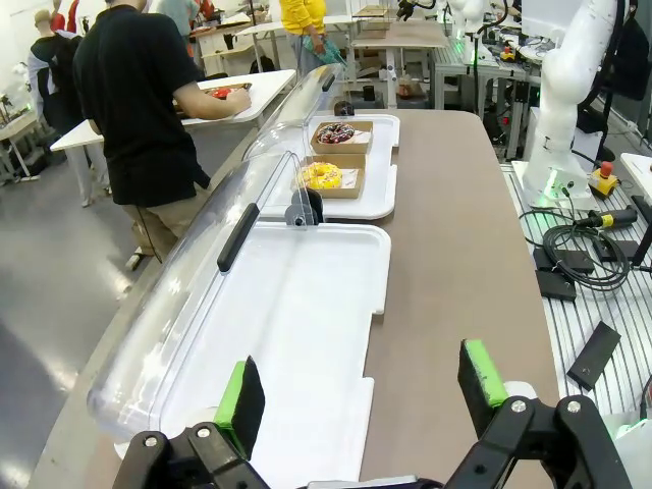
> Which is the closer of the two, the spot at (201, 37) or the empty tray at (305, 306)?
the empty tray at (305, 306)
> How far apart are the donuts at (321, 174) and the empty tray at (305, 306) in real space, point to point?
1.1 ft
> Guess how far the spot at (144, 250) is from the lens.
6.7 ft
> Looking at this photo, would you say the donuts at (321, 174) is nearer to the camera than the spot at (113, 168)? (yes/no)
yes
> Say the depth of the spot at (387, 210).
2.1 ft
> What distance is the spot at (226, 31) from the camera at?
11.7 ft
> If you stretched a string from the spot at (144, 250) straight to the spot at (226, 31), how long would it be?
9.6 ft
